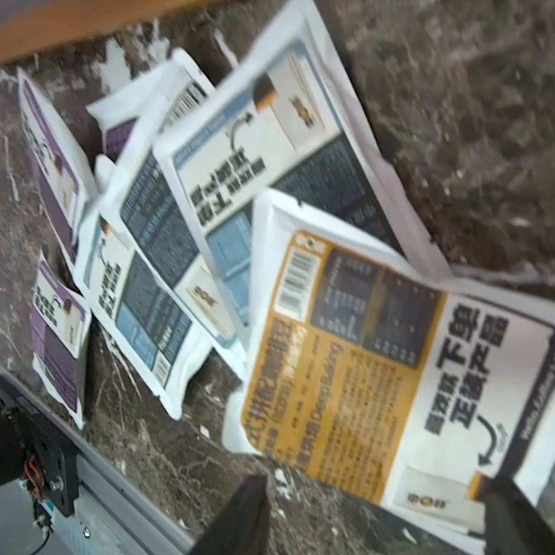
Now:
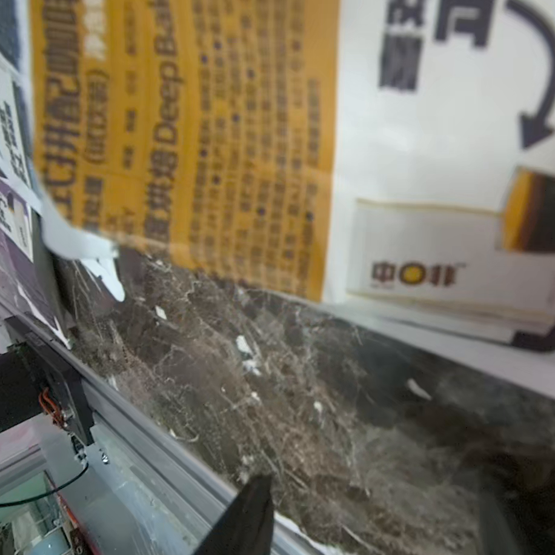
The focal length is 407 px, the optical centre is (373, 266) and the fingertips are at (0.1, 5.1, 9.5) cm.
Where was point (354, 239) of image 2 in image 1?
[401, 482]
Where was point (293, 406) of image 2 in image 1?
[313, 527]
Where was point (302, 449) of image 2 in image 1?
out of view
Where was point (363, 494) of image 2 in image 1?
out of view
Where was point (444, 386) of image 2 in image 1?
[425, 537]
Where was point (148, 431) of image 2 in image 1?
[149, 514]
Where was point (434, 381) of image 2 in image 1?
[420, 534]
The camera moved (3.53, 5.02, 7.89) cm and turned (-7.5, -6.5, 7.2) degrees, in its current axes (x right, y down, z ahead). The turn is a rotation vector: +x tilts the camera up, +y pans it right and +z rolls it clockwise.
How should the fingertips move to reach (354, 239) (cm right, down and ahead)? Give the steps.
Match in image 1: (401, 482)
Lens distortion: small, but non-square pixels can throw off triangulation
Depth ≈ 7.8 cm
Right of the camera = (x - centre x) · depth / focal length = (354 - 373) · 7.8 / 407 = -0.4 cm
Down from the camera = (y - centre y) · depth / focal length = (239 - 266) · 7.8 / 407 = -0.5 cm
From the fingertips = (right, down, depth) - fingertips = (-0.4, -0.5, 7.8) - (0.1, 5.1, 9.5) = (-0.5, -5.6, -1.7) cm
Between the fingers? no
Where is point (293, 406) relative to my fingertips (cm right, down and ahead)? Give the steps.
Match in image 1: (313, 527)
Lens distortion: small
Without the rotation = (313, 527) rotated by (7.5, 6.5, -7.2) degrees = (389, 458)
Shift in x = 389 - 293 = 96 px
Pixels from centre = 389 - 373 = 16 px
Depth = (focal length · move right - pixels from centre · move ahead) / shift = (407 · 3.53 - 16 · 7.89) / 96 = (1436.71 - 126.24) / 96 = 1310.47 / 96 = 13.7 cm
Right of the camera ≈ -2.7 cm
Down from the camera ≈ 4.4 cm
From the fingertips = (right, down, depth) - fingertips = (-2.7, 4.4, 13.7) - (0.1, 5.1, 9.5) = (-2.8, -0.7, 4.2) cm
Between the fingers? no
